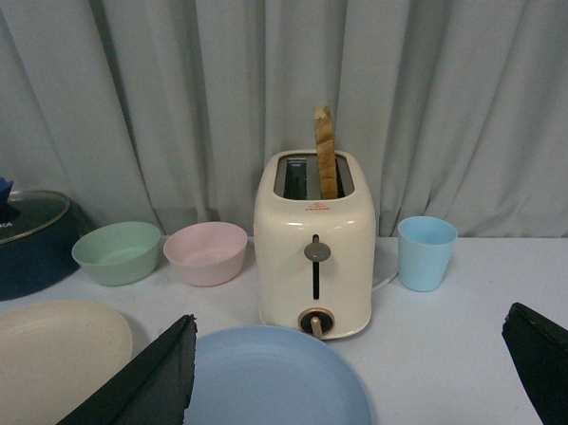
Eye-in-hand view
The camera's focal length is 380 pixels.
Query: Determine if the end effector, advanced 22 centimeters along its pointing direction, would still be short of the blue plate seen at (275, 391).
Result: no
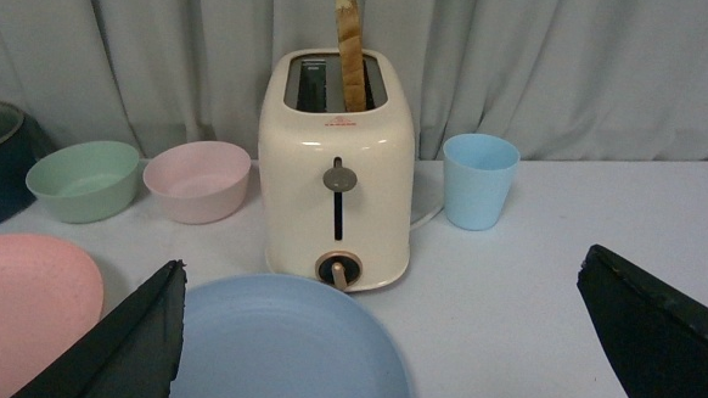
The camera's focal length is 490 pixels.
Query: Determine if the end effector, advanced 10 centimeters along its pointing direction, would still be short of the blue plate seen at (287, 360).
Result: yes
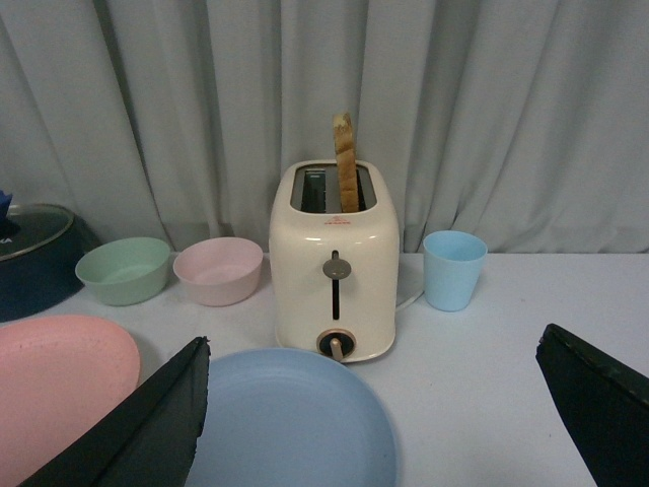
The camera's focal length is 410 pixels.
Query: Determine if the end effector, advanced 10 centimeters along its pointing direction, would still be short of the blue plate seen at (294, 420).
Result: yes
